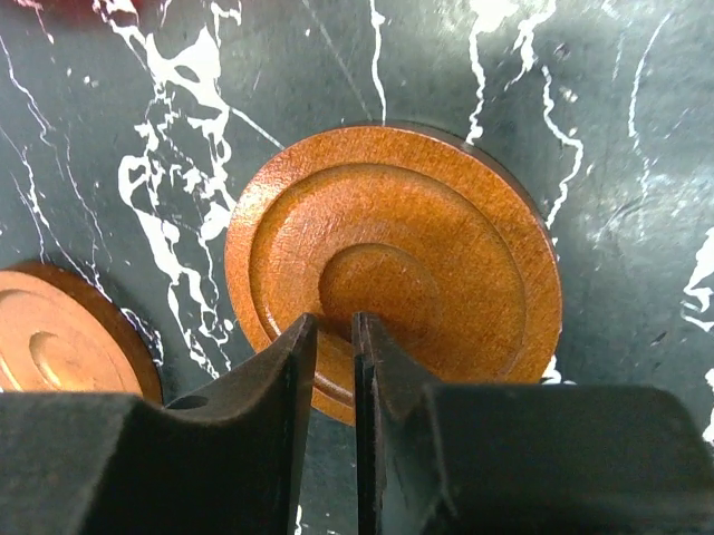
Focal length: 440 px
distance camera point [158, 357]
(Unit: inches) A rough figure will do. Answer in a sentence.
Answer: The z-distance from the camera to point [158, 357] is 8 in.
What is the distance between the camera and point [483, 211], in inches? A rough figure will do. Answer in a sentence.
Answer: Measured from the camera, point [483, 211] is 5 in away.
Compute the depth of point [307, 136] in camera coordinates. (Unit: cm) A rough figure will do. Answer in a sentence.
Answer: Point [307, 136] sits 14 cm from the camera.
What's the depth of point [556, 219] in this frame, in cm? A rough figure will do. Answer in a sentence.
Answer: The depth of point [556, 219] is 12 cm.
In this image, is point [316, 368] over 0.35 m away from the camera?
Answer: no
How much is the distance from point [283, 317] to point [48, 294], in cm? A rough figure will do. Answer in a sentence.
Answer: The estimated distance from point [48, 294] to point [283, 317] is 12 cm.
